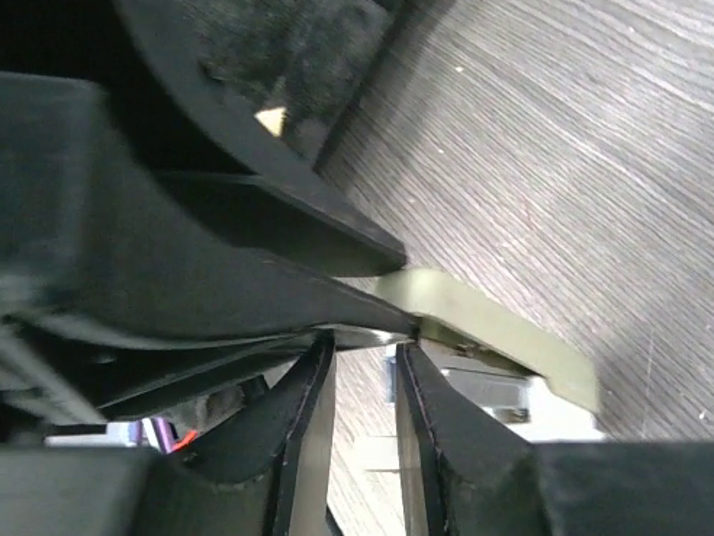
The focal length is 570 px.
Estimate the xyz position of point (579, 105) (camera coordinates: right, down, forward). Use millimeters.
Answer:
(100, -73, 254)

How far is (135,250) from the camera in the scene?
0.214ft

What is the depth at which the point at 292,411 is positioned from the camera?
96 mm

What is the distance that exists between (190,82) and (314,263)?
0.209 ft

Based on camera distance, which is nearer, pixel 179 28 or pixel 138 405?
pixel 179 28

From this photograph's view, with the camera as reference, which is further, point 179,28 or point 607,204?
point 607,204

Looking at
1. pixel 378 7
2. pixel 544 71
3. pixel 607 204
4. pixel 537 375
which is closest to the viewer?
pixel 537 375

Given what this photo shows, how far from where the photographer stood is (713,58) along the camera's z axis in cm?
22.0

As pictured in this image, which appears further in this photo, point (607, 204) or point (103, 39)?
point (607, 204)

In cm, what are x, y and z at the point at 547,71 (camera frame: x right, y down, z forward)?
(9.0, -9.2, 26.9)

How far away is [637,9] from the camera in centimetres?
24.5

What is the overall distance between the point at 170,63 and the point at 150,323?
1.57 inches

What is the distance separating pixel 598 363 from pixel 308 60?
19.7 centimetres

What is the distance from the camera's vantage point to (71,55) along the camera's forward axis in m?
0.076

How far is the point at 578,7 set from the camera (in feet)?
0.869

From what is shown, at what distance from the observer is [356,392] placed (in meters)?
0.309

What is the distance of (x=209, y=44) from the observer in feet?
0.890

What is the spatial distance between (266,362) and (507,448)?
79 mm

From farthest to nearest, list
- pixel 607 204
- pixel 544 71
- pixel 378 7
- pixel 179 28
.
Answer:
pixel 378 7 → pixel 544 71 → pixel 607 204 → pixel 179 28

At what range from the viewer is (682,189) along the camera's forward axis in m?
0.218

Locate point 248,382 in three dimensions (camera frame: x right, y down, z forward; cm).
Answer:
(-7.0, 7.4, 36.9)

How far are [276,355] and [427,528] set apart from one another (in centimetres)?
7.2

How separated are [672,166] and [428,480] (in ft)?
0.647
